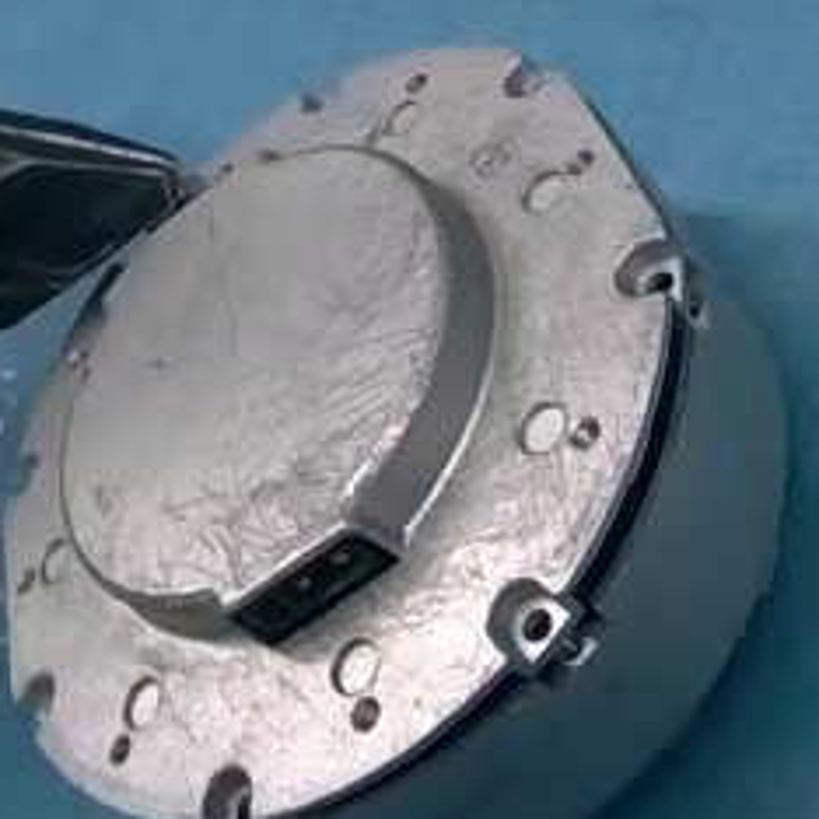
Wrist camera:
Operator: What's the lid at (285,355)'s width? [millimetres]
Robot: I'd say 88 millimetres.
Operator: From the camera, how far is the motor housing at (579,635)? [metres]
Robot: 0.131 metres or so.
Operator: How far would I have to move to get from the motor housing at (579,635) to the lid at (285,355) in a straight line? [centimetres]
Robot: About 4.4 centimetres apart.
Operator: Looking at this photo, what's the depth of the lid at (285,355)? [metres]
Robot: 0.155 metres.
